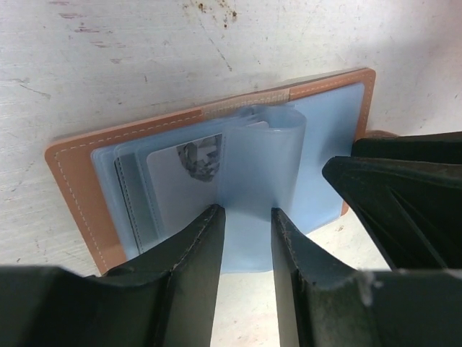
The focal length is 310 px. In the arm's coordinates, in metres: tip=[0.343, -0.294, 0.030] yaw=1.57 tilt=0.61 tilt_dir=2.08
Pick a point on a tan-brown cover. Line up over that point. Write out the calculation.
Tan-brown cover: pixel (68, 152)
Where the gripper would land: (238, 204)
Offset right in the picture ≈ -0.063 m
Offset up in the picture ≈ 0.042 m
Picture right, in the arm's axes = (cos(yaw), sin(yaw)) = (cos(1.57), sin(1.57)) = (0.001, 1.000)
Picture up, in the arm's axes = (-sin(yaw), cos(yaw)) = (-1.000, 0.001)
Move = offset right × picture right + offset up × picture up = -0.063 × (0.001, 1.000) + 0.042 × (-1.000, 0.001) = (-0.042, -0.063) m
New position = tip + move = (0.343, -0.294) + (-0.042, -0.063) = (0.301, -0.357) m
Length of the move = √((-0.042)² + (-0.063)²) = 0.076 m
Lined up already (within 0.02 m)? 0.076 ≥ 0.02, so no
